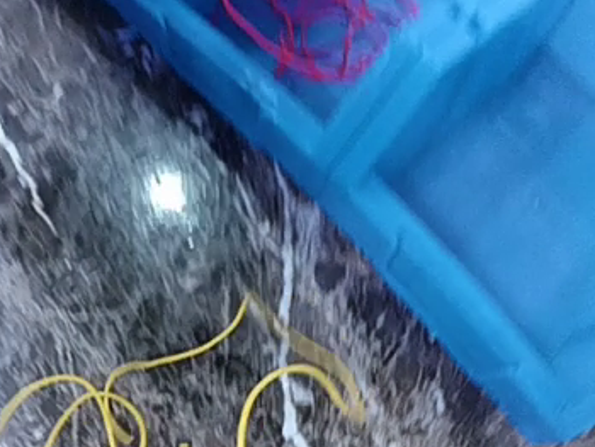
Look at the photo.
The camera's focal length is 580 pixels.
Prompt: Can you tell how far the surface at (259, 135) is from the camera? Measure in millimetres.
Response: 274 millimeters

Prompt: What's the depth of the surface at (585, 320) in this frame? Measure in millimetres.
Response: 287 millimeters

Prompt: From where this photo was taken, how far away is the surface at (33, 107)? Measure in millimetres.
Response: 300 millimeters

Prompt: What's the distance to the surface at (538, 381) from the camera position? Measure in millimetres.
Response: 223 millimeters

Prompt: Depth estimate for the surface at (311, 274), please. Measure in millimetres.
Response: 285 millimeters

Prompt: Can you estimate how far the surface at (538, 381) is from the surface at (259, 135)? Measure in millimetres.
Response: 166 millimeters

